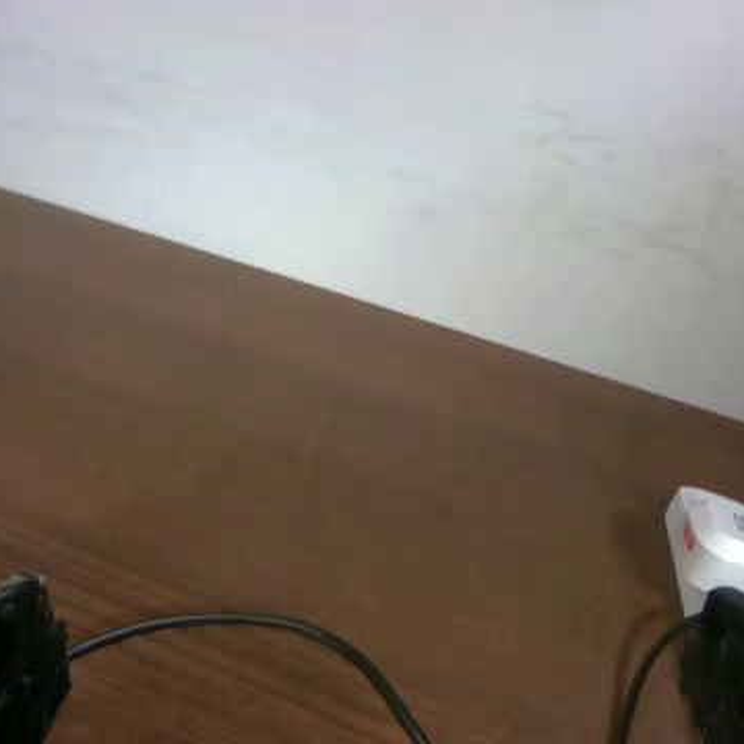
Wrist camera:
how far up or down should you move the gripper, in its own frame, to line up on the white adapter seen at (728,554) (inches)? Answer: 6.0 in down
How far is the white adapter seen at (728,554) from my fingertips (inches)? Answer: 12.0 in
